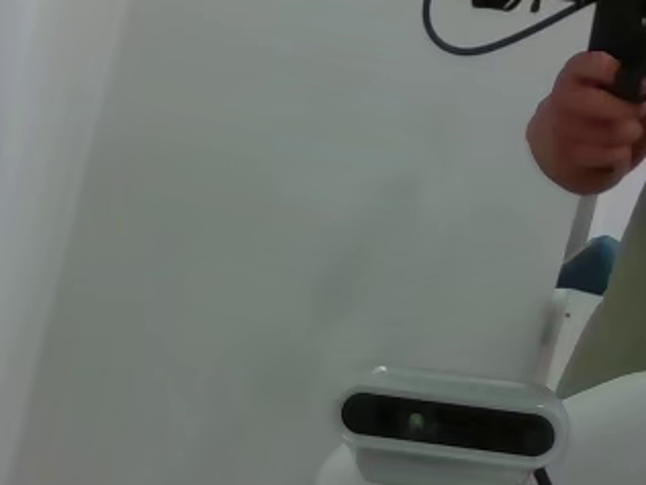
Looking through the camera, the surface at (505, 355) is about 179cm away.
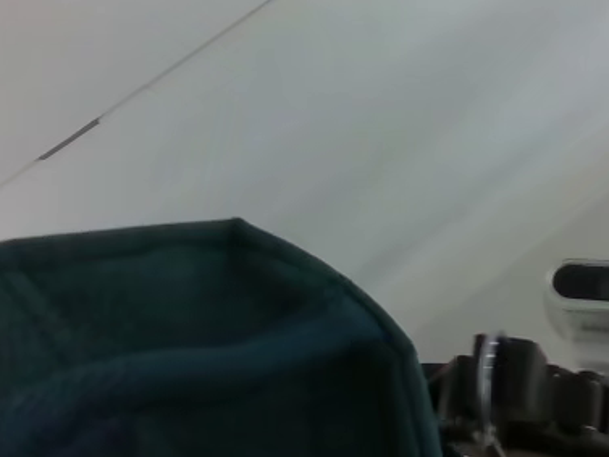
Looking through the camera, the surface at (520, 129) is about 112cm away.
